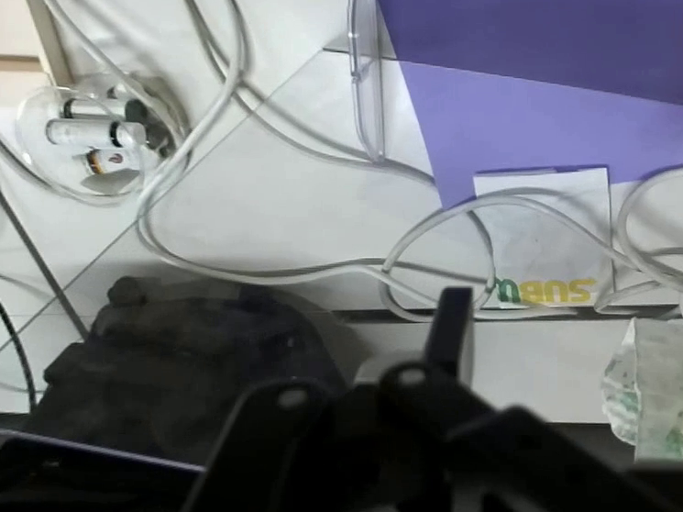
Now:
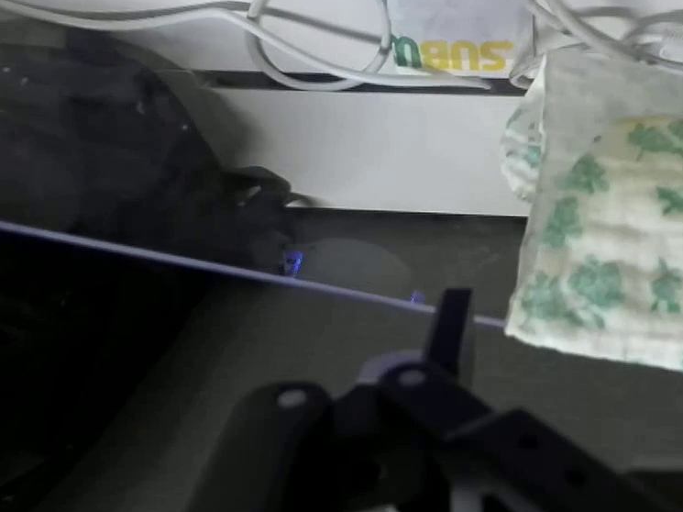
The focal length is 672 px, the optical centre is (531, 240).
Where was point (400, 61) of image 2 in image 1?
[502, 297]
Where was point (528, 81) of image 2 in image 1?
[610, 308]
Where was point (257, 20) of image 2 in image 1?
[388, 272]
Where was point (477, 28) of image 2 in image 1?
[566, 270]
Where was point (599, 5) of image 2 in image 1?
[666, 247]
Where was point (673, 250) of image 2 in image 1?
out of view
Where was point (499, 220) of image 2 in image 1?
[586, 427]
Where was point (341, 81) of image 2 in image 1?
hidden
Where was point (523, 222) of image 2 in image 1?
[610, 428]
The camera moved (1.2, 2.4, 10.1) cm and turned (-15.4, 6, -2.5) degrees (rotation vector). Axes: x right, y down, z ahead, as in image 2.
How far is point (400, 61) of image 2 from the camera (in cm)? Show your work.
In image 1: (502, 297)
Lens distortion: small
Corrected for the turn = (502, 297) rotated by (15.4, -6, 2.5) degrees = (431, 111)
Disparity in y = 111 − 61 = 50 px
Pixels from centre = 111 − 240 = -129 px
Depth = (focal length × move down − pixels from centre × move ahead) ÷ disparity = (672 × 2.4 − (-129) × 10.1) ÷ 50 = (1612.8 − (-1302.9)) ÷ 50 = 2915.7 ÷ 50 = 58.3 cm
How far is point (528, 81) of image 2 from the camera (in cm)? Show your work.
In image 1: (610, 308)
Lens distortion: small
Corrected for the turn = (610, 308) rotated by (15.4, -6, 2.5) degrees = (540, 128)
Disparity in y = 128 − 81 = 47 px
Pixels from centre = 128 − 240 = -112 px
Depth = (focal length × move down − pixels from centre × move ahead) ÷ disparity = (672 × 2.4 − (-112) × 10.1) ÷ 47 = (1612.8 − (-1131.2)) ÷ 47 = 2744 ÷ 47 = 58.4 cm
